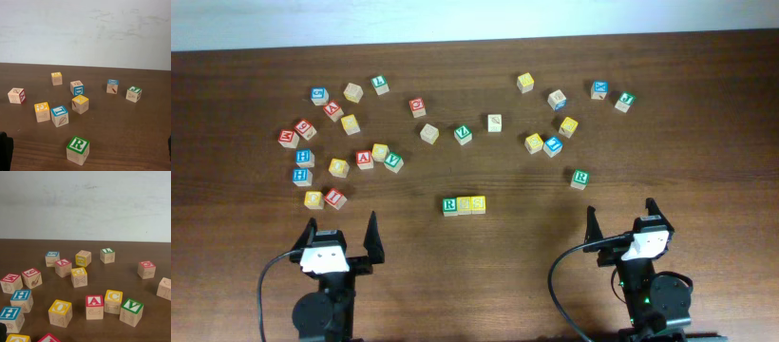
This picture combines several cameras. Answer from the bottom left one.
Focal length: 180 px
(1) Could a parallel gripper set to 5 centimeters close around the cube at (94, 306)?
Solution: yes
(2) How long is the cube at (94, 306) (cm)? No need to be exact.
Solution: 4
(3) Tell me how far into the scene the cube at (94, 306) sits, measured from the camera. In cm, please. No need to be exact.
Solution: 31
